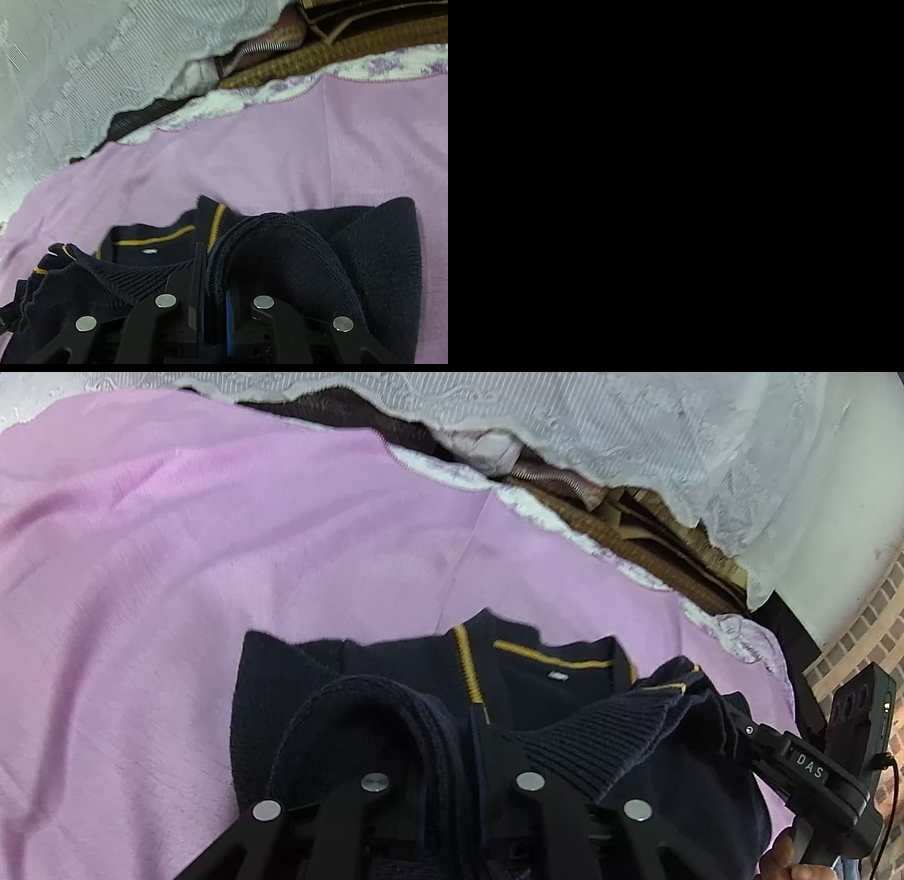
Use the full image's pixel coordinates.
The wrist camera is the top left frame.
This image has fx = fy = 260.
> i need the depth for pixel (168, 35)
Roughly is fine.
0.38 m
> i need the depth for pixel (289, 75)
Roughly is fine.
0.36 m
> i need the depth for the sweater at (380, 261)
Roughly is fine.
0.10 m
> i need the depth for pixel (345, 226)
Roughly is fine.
0.13 m
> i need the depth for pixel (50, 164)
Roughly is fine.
0.64 m
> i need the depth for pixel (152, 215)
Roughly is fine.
0.26 m
